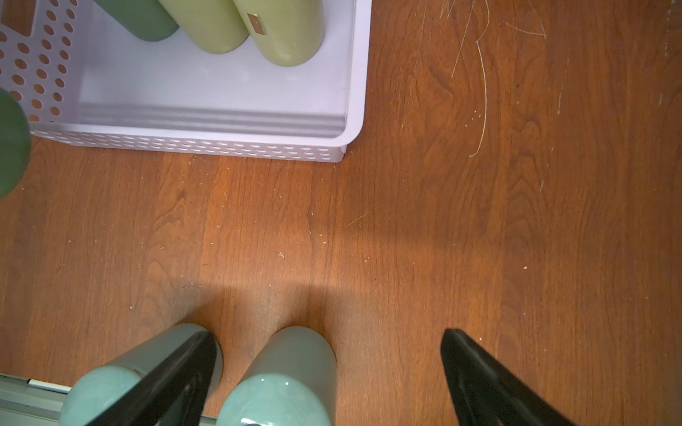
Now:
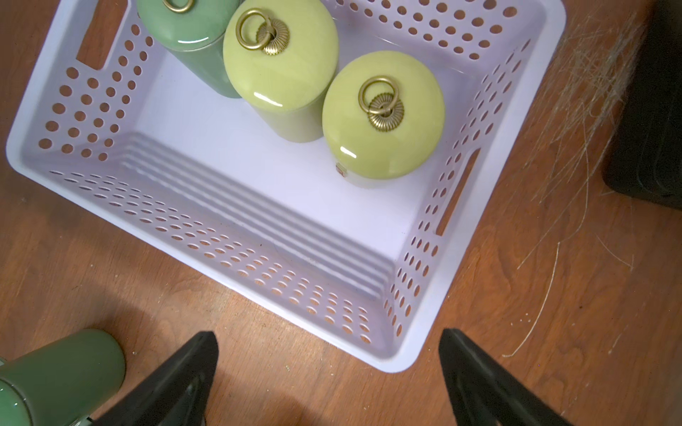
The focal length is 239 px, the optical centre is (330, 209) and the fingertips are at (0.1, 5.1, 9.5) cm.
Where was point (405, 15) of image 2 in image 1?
out of view
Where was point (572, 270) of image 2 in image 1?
[497, 58]
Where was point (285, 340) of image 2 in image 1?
[269, 229]
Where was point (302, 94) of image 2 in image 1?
out of view
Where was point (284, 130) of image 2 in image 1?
[208, 42]
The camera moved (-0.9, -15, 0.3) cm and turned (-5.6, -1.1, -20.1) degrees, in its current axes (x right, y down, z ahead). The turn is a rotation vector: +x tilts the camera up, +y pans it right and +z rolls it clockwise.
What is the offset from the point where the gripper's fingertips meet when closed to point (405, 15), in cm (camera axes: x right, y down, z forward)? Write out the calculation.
In image 1: out of view, so can't triangulate
Depth by eye ≈ 20.5 cm
Right of the camera ≈ 6.5 cm
Down from the camera ≈ -15.6 cm
Offset = (right, down, depth) − fingertips = (6.5, -15.6, 20.5) − (0.1, 5.1, 9.5) = (6.4, -20.7, 11.0) cm
Would the fingertips close on that exact spot? no
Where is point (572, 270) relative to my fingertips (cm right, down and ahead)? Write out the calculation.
In image 1: (497, 58)
Lens distortion: small, but non-square pixels can throw off triangulation
Depth by eye ≈ 22.2 cm
Right of the camera ≈ 22.6 cm
Down from the camera ≈ 5.3 cm
Offset = (right, down, depth) − fingertips = (22.6, 5.3, 22.2) − (0.1, 5.1, 9.5) = (22.5, 0.2, 12.7) cm
Would the fingertips close on that exact spot? no
